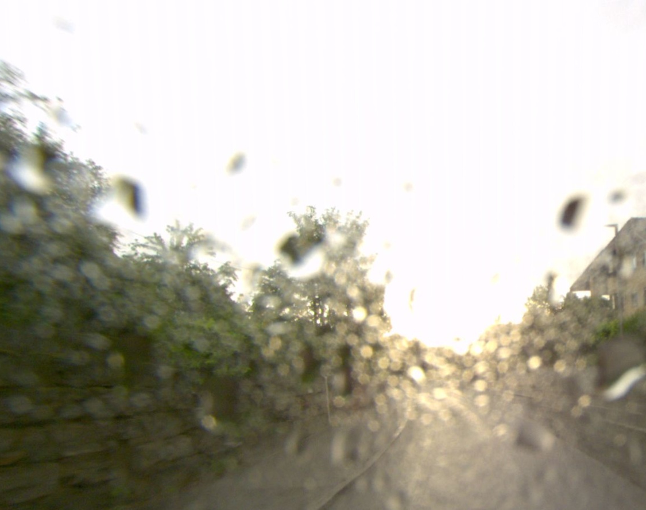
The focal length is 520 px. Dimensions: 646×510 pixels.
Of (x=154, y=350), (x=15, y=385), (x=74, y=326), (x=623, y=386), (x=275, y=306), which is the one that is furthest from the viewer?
(x=275, y=306)

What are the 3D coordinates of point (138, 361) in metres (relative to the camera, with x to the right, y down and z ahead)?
(-2.55, 1.62, 8.69)

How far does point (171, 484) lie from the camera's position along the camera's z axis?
795cm

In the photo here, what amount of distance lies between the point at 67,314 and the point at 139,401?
4.68 ft

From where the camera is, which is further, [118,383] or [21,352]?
[118,383]

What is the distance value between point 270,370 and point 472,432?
21.0 feet

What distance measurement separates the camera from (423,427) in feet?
52.8

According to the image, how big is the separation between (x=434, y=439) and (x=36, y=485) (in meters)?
8.56

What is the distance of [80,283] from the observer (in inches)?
319

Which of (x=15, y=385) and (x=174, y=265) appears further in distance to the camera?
(x=174, y=265)

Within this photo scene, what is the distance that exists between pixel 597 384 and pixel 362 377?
45.0 ft

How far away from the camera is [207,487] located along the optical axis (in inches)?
335

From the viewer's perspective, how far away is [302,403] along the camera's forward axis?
16113 millimetres

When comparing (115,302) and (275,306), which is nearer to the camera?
(115,302)

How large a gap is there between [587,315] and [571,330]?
1337 millimetres

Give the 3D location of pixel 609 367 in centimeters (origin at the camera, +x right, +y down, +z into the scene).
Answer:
(1356, 497, 2224)

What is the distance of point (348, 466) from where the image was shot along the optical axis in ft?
31.8

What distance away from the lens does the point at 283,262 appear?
29.6 meters

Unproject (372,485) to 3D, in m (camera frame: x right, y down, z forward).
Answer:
(0.71, 3.56, 7.89)

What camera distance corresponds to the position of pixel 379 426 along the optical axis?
54.8 ft

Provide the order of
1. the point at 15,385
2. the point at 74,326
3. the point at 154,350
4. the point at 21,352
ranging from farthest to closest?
the point at 154,350 > the point at 74,326 > the point at 21,352 > the point at 15,385

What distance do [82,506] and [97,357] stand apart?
201cm

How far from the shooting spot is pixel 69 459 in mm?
6631
